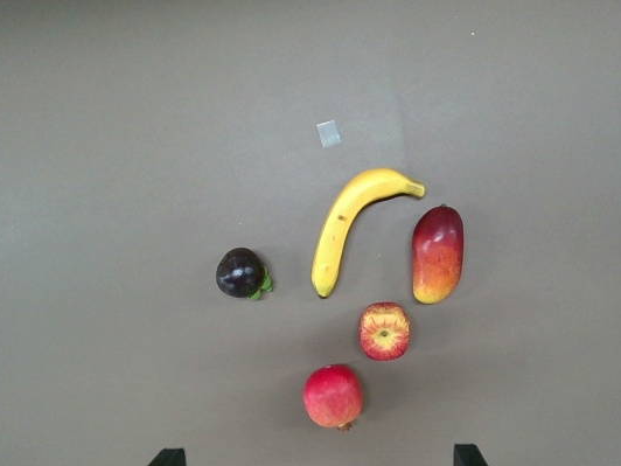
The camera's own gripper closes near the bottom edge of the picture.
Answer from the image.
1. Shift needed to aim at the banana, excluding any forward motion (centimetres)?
Right 3.6 cm and up 14.8 cm.
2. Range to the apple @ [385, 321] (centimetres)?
55.1 cm.
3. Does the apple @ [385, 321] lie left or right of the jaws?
Right.
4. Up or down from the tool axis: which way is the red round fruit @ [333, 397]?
Down.
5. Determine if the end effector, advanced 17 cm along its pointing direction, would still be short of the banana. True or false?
True.
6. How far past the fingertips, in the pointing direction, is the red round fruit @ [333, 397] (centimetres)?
38.9 cm.
